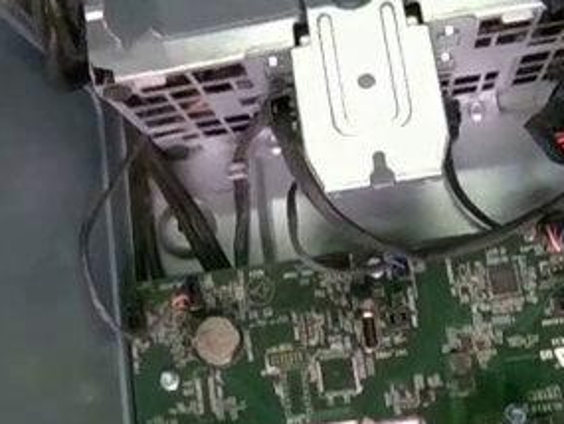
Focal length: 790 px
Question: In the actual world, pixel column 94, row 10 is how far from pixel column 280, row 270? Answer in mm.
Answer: 146

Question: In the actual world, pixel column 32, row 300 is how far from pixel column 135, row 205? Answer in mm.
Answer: 117

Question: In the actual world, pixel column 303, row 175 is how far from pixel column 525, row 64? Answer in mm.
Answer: 108

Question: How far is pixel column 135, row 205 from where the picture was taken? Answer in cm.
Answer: 36.8

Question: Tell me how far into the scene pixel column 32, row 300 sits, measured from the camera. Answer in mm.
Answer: 256

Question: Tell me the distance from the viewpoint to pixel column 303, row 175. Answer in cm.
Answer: 27.4

